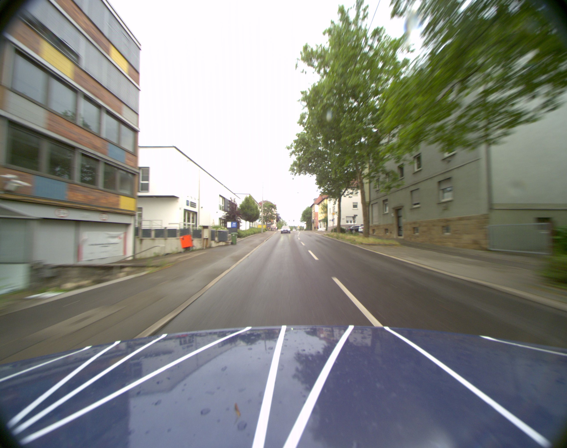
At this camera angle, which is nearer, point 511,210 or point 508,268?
point 508,268

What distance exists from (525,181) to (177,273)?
61.9 feet

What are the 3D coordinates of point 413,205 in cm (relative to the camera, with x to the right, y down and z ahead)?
(1178, -193, 1823)

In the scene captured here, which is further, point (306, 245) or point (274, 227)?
point (274, 227)

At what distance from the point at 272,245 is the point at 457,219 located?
13.0 m

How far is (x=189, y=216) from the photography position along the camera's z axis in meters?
26.8

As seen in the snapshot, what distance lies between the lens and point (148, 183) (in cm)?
2085

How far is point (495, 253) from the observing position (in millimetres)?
11271

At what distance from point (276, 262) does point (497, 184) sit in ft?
45.0

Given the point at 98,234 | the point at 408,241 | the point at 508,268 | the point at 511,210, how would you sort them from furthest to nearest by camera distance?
the point at 408,241 → the point at 98,234 → the point at 511,210 → the point at 508,268

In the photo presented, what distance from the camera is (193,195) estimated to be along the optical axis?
25.0 m

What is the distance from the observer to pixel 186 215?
23696 millimetres

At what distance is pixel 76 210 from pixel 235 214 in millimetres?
19056

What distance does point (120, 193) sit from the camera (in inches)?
599

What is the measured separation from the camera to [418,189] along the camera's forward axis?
17339 mm

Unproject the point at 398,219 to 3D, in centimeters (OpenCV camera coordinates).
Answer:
(1192, -74, 2083)

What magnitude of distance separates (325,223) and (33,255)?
51.4 metres

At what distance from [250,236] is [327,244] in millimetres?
12667

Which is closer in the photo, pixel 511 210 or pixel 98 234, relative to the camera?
pixel 511 210

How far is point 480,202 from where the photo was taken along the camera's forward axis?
11.7m

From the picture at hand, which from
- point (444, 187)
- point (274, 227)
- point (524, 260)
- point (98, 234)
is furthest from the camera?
point (274, 227)

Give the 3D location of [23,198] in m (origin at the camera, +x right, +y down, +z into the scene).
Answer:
(-11.43, -1.22, 8.70)

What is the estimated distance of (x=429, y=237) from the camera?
51.8ft
